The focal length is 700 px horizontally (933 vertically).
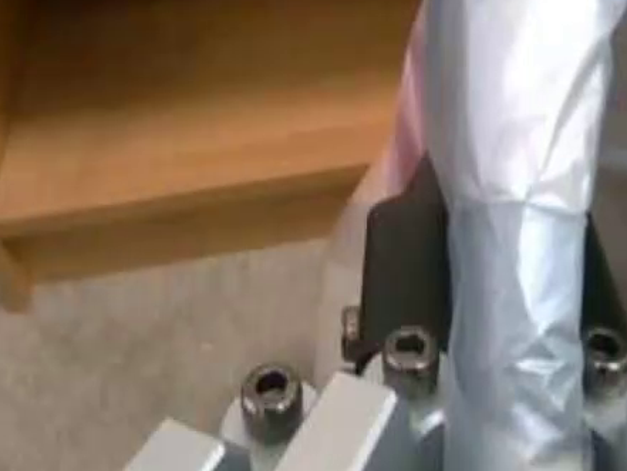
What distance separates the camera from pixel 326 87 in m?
0.53

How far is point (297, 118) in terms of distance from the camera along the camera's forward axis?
516mm

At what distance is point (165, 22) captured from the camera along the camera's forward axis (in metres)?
0.58

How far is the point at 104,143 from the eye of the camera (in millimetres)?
516

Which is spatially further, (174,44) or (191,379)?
(174,44)

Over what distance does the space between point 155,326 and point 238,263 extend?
67 mm

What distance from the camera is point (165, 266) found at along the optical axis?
21.38 inches

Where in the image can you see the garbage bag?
(528, 86)

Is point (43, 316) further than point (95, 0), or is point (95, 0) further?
point (95, 0)

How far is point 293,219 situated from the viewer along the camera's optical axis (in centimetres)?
53.0

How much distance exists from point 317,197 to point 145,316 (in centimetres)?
13.8

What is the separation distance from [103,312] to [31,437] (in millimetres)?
77

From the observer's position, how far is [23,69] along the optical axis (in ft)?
1.82

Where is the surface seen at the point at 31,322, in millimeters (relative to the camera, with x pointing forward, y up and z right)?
(530, -44, -197)

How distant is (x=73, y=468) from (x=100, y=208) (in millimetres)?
125

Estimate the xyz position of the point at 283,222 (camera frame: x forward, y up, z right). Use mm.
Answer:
(531, 8, -21)

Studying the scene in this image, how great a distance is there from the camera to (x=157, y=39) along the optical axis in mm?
569

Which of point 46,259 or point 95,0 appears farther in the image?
point 95,0
